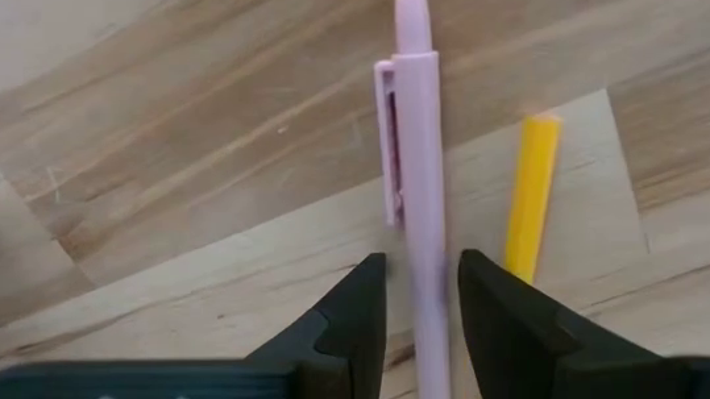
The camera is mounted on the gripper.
The real-world distance between the yellow-orange pencil at pixel (526,196) and the pale pink pen at pixel (418,157) is approximately 1.0 in.
The distance separating the point at (497,364) and the point at (582,224) is roughly 1.7 in.
The distance from the camera to the point at (57,90) is 4.2 in.
